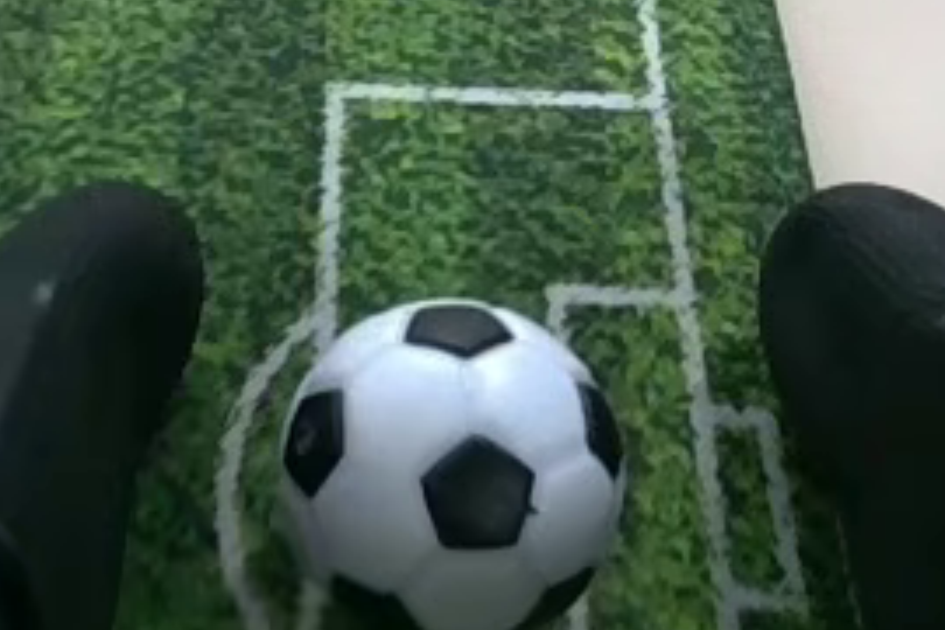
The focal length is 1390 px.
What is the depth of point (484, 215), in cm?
11.7
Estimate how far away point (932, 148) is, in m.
0.119
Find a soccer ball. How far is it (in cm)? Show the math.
Pixel: (456, 439)
Endpoints: (281, 476), (621, 476)
Size in pixels = 621 - 281 = 340 px
Actual size ≈ 2.2 cm
Depth = focal length * actual size / size in pixels = 1390 * 2.2 / 340 = 9.0 cm
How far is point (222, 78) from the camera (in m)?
0.125
